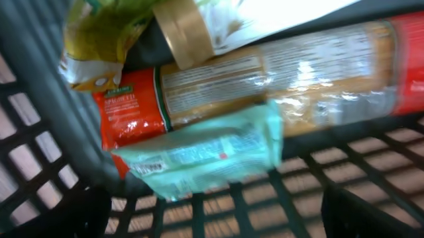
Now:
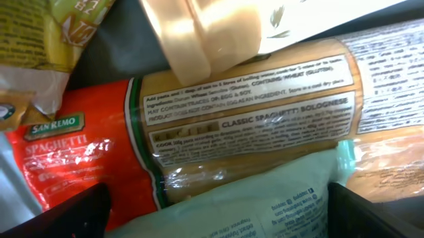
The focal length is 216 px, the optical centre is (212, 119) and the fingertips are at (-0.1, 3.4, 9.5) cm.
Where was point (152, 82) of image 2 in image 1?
[165, 68]
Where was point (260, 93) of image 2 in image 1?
[216, 72]
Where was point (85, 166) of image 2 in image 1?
[132, 111]
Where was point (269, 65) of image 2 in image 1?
[222, 60]
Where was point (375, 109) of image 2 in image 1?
[272, 79]
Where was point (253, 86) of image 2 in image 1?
[213, 69]
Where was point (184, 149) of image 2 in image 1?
[181, 101]
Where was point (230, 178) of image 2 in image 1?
[204, 117]
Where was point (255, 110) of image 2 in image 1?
[214, 79]
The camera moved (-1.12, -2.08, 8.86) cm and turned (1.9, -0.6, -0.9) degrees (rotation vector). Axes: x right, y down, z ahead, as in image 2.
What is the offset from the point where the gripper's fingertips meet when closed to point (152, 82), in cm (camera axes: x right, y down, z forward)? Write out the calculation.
Same point in image 1: (165, 68)
Lens distortion: small, but there's too little parallax to triangulate reliably
Estimated depth ≈ 8.5 cm
Right of the camera = (x - centre x) · depth / focal length = (152 - 212) · 8.5 / 216 = -2.4 cm
Down from the camera = (y - centre y) · depth / focal length = (82 - 119) · 8.5 / 216 = -1.5 cm
Offset = (right, down, depth) - fingertips = (-2.4, -1.5, 8.5) - (-0.1, 3.4, 9.5) = (-2.3, -4.9, -1.0) cm
Between the fingers? no
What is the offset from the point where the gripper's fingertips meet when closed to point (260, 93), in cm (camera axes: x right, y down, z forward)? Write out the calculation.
Same point in image 1: (216, 72)
Lens distortion: small
Without the rotation = (216, 72) rotated by (-1.9, 0.6, 0.9) degrees = (219, 80)
Shift in x = 219 - 260 = -41 px
Pixels from centre = 219 - 212 = 7 px
Depth = (focal length · move right - pixels from centre · move ahead) / shift = (216 · (-1.12) - 7 · 8.86) / (-41) = (-241.92 - 62.02) / (-41) = -303.94 / (-41) = 7.4 cm
Right of the camera = (x - centre x) · depth / focal length = (260 - 212) · 7.4 / 216 = 1.6 cm
Down from the camera = (y - centre y) · depth / focal length = (93 - 119) · 7.4 / 216 = -0.9 cm
Offset = (right, down, depth) - fingertips = (1.6, -0.9, 7.4) - (-0.1, 3.4, 9.5) = (1.7, -4.3, -2.1) cm
Between the fingers? no
